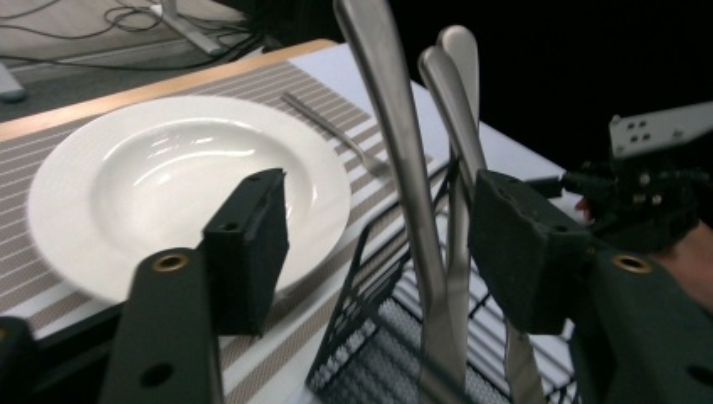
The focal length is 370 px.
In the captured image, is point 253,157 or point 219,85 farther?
point 219,85

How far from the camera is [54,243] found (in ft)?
0.684

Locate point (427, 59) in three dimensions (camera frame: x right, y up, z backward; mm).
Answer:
(29, 57, -146)

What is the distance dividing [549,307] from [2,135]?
42.1 cm

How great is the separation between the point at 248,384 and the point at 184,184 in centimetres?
16.5

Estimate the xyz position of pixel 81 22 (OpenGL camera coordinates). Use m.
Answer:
(-1.296, 0.845, -1.705)

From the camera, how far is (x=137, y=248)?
24.0 centimetres

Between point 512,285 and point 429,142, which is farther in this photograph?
point 429,142

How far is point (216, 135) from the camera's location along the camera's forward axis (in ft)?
1.058

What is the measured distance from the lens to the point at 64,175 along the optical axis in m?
0.243

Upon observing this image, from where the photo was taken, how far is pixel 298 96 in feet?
1.420

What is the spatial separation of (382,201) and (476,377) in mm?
163

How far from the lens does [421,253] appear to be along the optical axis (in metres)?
0.122

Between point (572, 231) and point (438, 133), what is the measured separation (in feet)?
1.260

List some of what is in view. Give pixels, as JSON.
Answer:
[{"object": "tall handle", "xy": [396, 143]}]

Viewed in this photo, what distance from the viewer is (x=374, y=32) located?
99 millimetres

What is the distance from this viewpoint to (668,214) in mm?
266

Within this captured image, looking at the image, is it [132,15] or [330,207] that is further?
[132,15]
